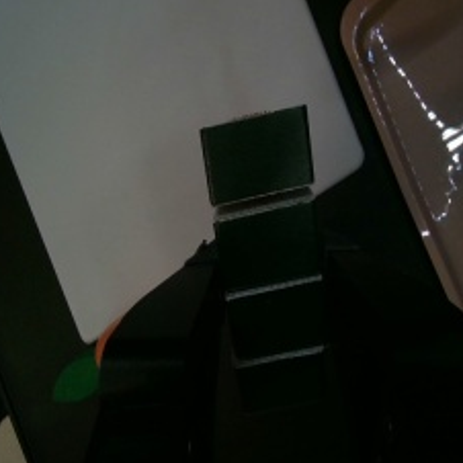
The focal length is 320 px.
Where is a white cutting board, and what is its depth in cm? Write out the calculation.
Location: (109, 66)
Opposite edges: (10, 155), (316, 37)
Apparent size = √((316 - 10)² + (155 - 37)²) = 328 px
True size ≈ 28.5 cm
Depth = focal length × true size / apparent size = 320 × 28.5 / 328 = 27.8 cm
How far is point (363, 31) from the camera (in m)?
0.234
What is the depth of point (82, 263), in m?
0.290
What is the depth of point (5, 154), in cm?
29.9
